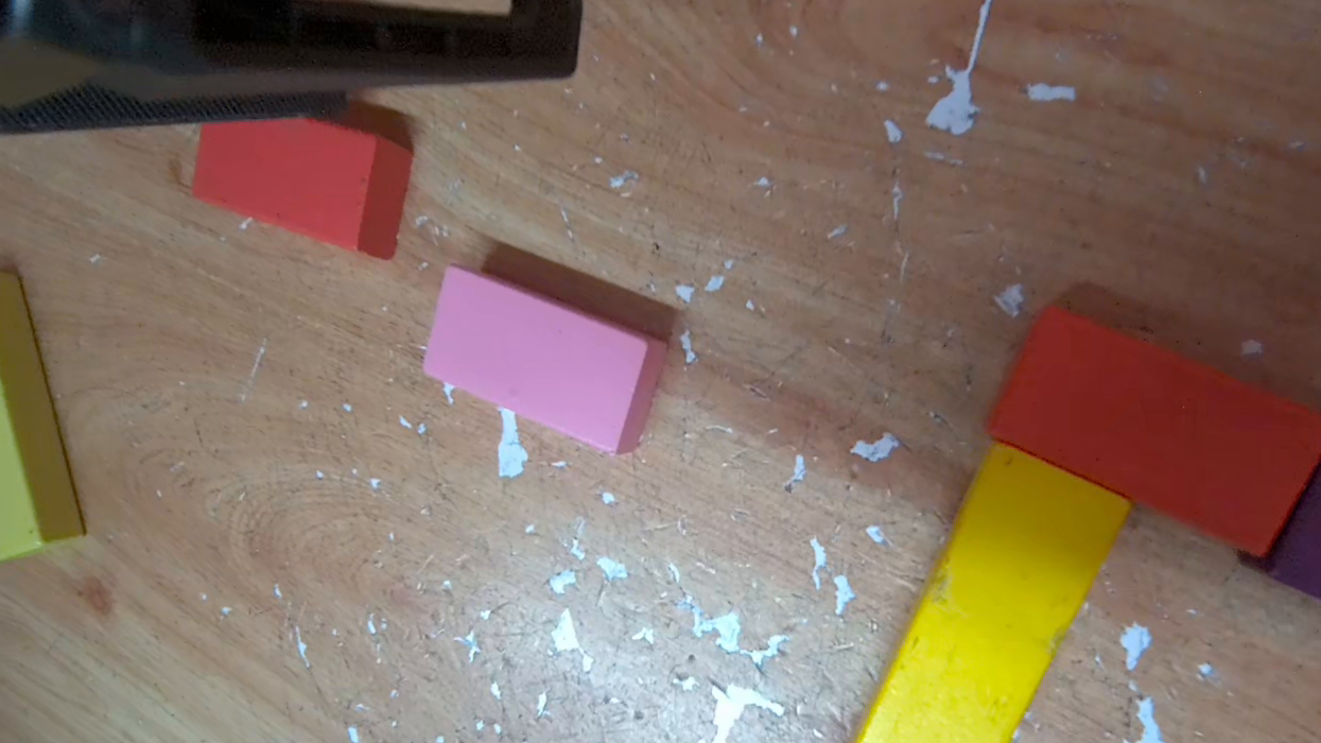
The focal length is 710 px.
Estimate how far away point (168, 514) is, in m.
0.24
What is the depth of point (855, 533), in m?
0.18
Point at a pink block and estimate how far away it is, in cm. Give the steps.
Location: (515, 347)
Edge pixels: (434, 320), (651, 402)
Size in pixels = √((651 − 434)² + (402 − 320)²) = 232 px
Real size ≈ 6.3 cm
Distance = focal length × real size / size in pixels = 710 × 6.3 / 232 = 19.3 cm
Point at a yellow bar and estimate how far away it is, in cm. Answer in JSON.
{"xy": [1039, 520], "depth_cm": 15.6}
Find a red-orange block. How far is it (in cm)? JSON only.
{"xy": [1187, 441], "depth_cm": 14.7}
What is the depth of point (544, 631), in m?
0.21
